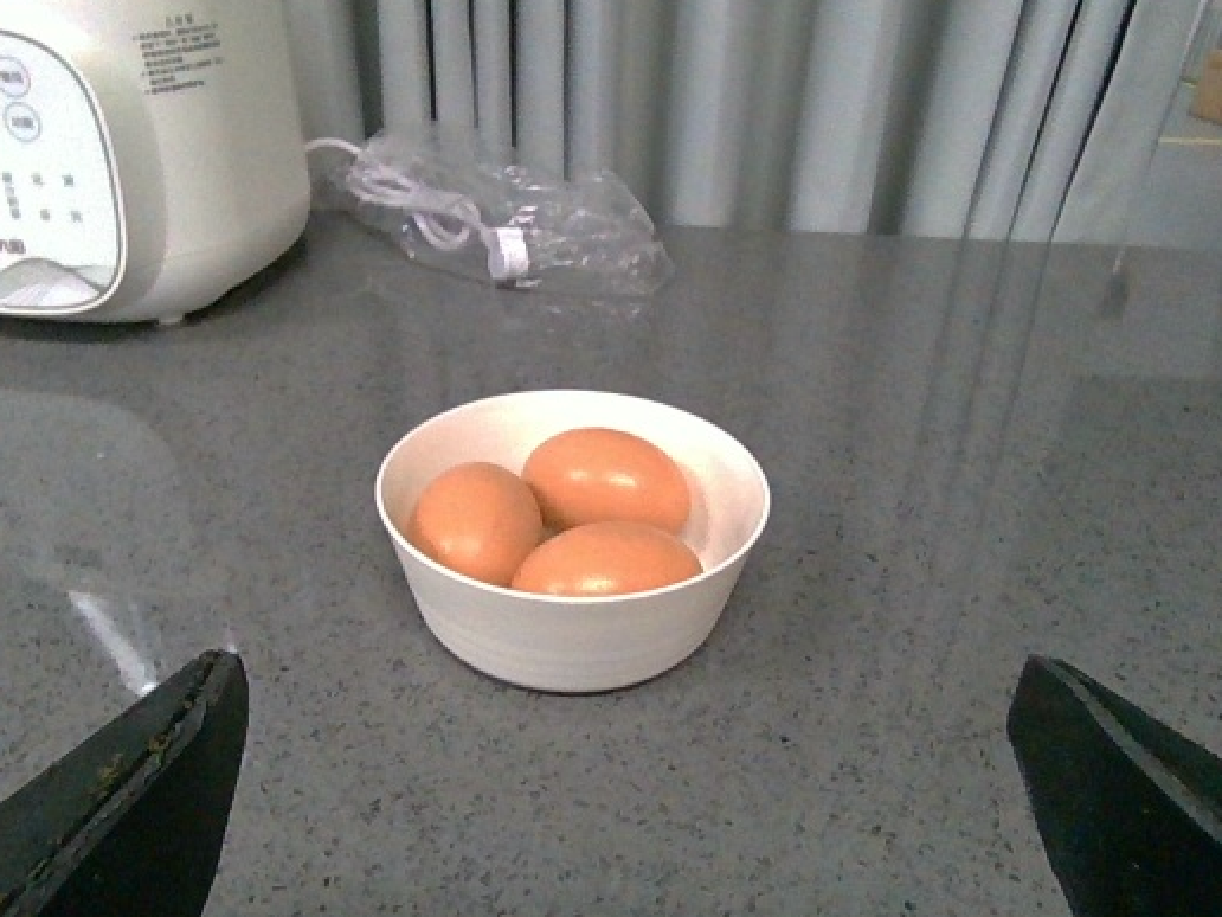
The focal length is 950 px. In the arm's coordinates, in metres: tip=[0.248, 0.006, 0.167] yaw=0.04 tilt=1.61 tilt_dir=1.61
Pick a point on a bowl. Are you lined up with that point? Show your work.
Bowl: pixel (543, 643)
Where the gripper would land if it went straight down: below the image
Gap right in the image ≈ -0.008 m
Gap up in the image ≈ 0.124 m
Image right, in the arm's axes = (cos(yaw), sin(yaw)) = (cos(0.04), sin(0.04)) = (0.999, 0.040)
Image up, in the arm's axes = (-sin(yaw), cos(yaw)) = (-0.040, 0.999)
Move = gap right × image right + gap up × image up = -0.008 × (0.999, 0.040) + 0.124 × (-0.040, 0.999) = (-0.013, 0.124) m
New position = tip + move = (0.248, 0.006) + (-0.013, 0.124) = (0.235, 0.130) m
Distance to move = √((-0.013)² + 0.124²) = 0.125 m
Lined up (within 0.02 m)? 0.125 ≥ 0.02, so no
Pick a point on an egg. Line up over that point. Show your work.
Egg: pixel (595, 560)
Where the gripper would land if it went straight down: below the image
Gap right in the image ≈ 0.007 m
Gap up in the image ≈ 0.139 m
Image right, in the arm's axes = (cos(yaw), sin(yaw)) = (cos(0.04), sin(0.04)) = (0.999, 0.040)
Image up, in the arm's axes = (-sin(yaw), cos(yaw)) = (-0.040, 0.999)
Move = gap right × image right + gap up × image up = 0.007 × (0.999, 0.040) + 0.139 × (-0.040, 0.999) = (0.001, 0.139) m
New position = tip + move = (0.248, 0.006) + (0.001, 0.139) = (0.249, 0.145) m
Distance to move = √(0.001² + 0.139²) = 0.139 m
Lined up to begin with (within 0.02 m)? 0.139 ≥ 0.02, so no
